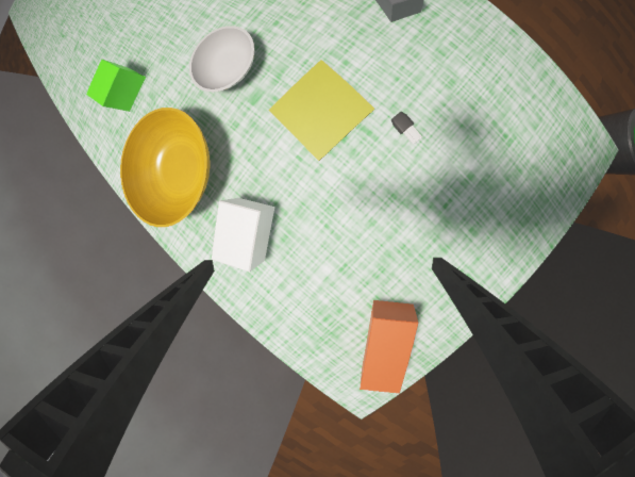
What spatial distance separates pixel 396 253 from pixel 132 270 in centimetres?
59.0

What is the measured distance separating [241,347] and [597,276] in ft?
2.567

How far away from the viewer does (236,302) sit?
34.0cm

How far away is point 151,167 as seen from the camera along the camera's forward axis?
31.7 cm

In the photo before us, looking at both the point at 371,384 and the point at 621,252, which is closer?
the point at 371,384

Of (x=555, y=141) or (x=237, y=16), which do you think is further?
(x=237, y=16)

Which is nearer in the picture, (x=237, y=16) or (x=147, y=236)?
(x=237, y=16)

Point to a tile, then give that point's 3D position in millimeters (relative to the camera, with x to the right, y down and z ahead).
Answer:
(320, 110), at (3, -130, 273)

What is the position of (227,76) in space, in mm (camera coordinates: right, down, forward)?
(-104, -186, 283)

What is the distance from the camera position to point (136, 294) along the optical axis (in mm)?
537

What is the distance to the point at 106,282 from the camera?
1.616 feet

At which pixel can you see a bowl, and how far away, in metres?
(164, 167), 0.320 metres

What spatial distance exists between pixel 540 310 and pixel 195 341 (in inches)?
28.59

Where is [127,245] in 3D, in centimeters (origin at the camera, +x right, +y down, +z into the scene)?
(-48.0, 1.8, 61.7)

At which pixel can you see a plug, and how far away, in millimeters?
(405, 127), 253 millimeters

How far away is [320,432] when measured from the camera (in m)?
1.169

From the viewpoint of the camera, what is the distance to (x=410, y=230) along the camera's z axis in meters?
0.284

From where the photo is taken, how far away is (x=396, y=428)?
108.9 centimetres

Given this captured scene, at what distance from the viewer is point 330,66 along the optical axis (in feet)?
0.869

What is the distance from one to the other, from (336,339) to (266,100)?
28.2 centimetres

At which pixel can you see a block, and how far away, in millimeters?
(241,233), 272 millimeters
